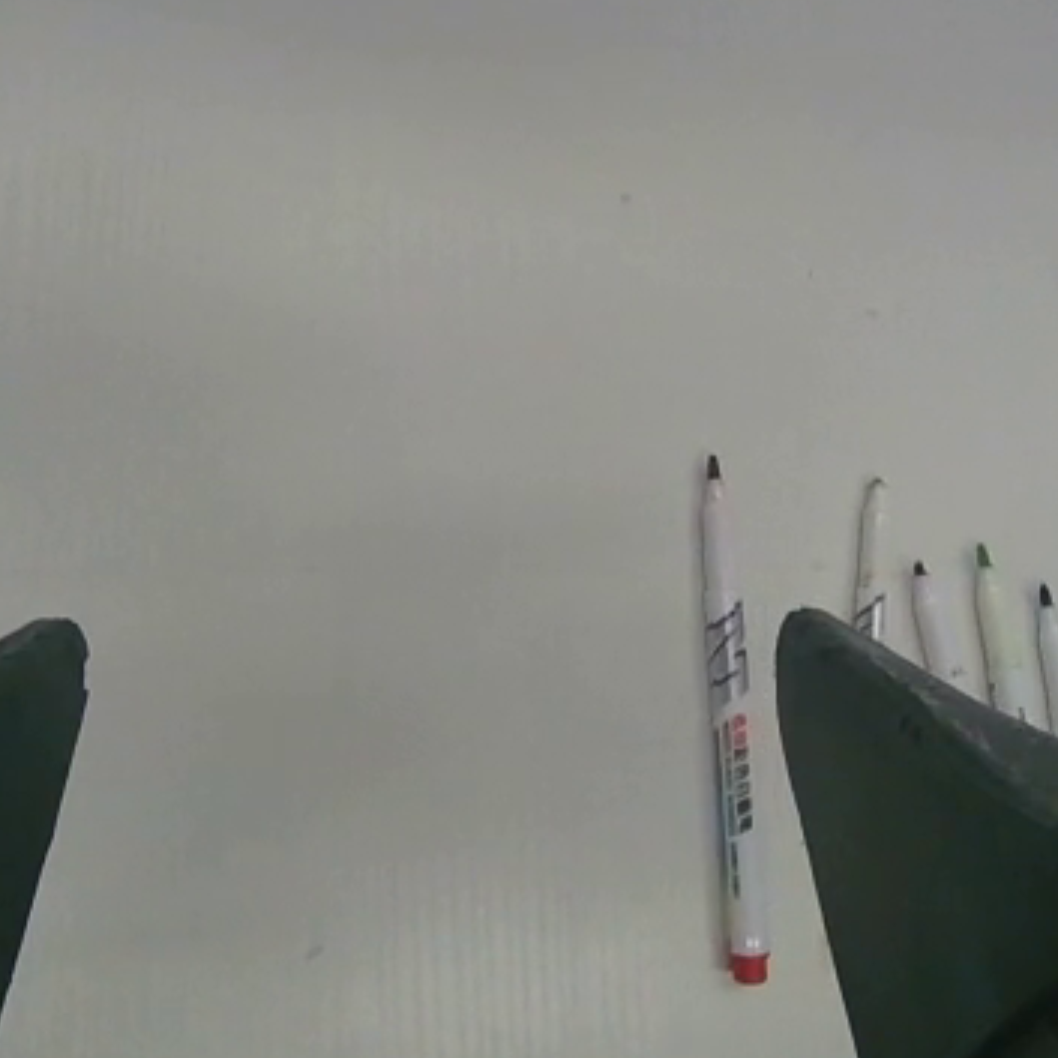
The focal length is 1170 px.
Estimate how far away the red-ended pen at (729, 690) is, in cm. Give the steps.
True span ~ 13.5 cm
Endpoints: (711, 457), (752, 985)
Span in pixels = sqrt((752 - 711)**2 + (985 - 457)**2) = 530 px
Distance from the camera = focal length * true span / span in pixels = 1170 * 13.5 / 530 = 29.8 cm
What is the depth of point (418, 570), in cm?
28.2
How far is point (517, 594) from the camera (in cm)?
29.0
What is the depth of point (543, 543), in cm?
29.4
